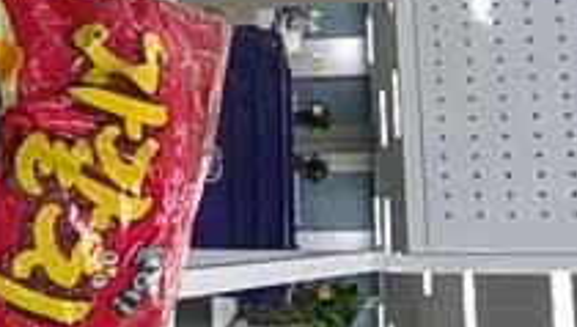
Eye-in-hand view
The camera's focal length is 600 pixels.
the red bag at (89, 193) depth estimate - 22.6 cm.
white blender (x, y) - Not visible.
